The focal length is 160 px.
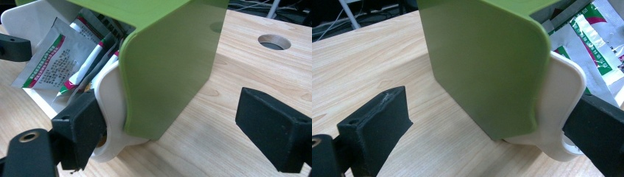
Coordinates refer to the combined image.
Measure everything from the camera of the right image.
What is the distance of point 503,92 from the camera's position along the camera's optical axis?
4.29 inches

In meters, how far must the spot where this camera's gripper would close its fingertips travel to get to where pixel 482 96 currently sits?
0.025

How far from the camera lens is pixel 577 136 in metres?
0.073

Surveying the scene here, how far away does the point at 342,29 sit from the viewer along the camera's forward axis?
1.537 m

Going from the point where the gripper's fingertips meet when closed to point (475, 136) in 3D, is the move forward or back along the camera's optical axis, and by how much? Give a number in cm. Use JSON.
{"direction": "forward", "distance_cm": 5.7}

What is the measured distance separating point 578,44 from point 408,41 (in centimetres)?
25.9

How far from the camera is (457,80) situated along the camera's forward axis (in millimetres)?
163

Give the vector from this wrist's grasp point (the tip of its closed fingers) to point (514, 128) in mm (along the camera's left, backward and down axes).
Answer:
(-25, -8, 24)

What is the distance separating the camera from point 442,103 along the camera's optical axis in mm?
198

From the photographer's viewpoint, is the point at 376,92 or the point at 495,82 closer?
the point at 495,82

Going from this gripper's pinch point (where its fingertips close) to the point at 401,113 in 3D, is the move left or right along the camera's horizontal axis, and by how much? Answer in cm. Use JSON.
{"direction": "left", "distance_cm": 4.5}

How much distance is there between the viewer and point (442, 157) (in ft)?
0.511

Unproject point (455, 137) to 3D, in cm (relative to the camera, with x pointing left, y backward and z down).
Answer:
(1.2, -16.9, 5.2)

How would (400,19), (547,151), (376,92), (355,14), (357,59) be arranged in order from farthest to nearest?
1. (355,14)
2. (400,19)
3. (357,59)
4. (376,92)
5. (547,151)

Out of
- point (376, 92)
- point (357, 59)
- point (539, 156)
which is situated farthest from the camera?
point (357, 59)

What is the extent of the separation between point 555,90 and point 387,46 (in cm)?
28.8

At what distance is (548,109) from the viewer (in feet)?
0.270

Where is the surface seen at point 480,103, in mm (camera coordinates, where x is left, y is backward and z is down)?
(-12, -147, 14)

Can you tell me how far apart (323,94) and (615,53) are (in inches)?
13.04

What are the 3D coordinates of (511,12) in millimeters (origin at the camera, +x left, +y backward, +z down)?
(-21, -74, -36)

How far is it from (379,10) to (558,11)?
6.483 ft

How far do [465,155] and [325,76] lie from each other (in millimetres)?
237

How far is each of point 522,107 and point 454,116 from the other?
0.332 feet

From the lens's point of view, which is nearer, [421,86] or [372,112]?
[372,112]

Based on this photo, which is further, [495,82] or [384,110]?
[495,82]

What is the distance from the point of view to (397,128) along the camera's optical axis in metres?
0.079

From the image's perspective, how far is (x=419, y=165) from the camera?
0.495 feet
